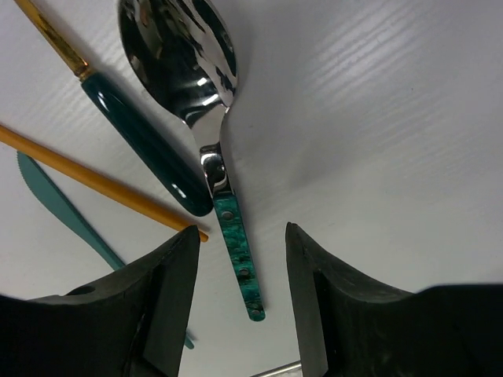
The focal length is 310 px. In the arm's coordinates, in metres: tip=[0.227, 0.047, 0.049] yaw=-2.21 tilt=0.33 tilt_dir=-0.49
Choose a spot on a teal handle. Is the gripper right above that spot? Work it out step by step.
Teal handle: at (171, 170)
Spot straight below the gripper: (246, 199)
Offset right in the image ≈ -0.036 m
Offset up in the image ≈ 0.022 m
Image right, in the arm's axes = (cos(yaw), sin(yaw)) = (cos(-2.21), sin(-2.21)) = (-0.597, -0.803)
Image up, in the arm's axes = (-sin(yaw), cos(yaw)) = (0.803, -0.597)
Move = offset right · image right + offset up · image up = -0.036 · (-0.597, -0.803) + 0.022 · (0.803, -0.597) = (0.039, 0.016) m
Target = tip + move = (0.227, 0.047) + (0.039, 0.016) = (0.266, 0.063) m
Distance to move = √(0.039² + 0.016²) = 0.042 m
Lined up (within 0.02 m)? 0.042 ≥ 0.02, so no
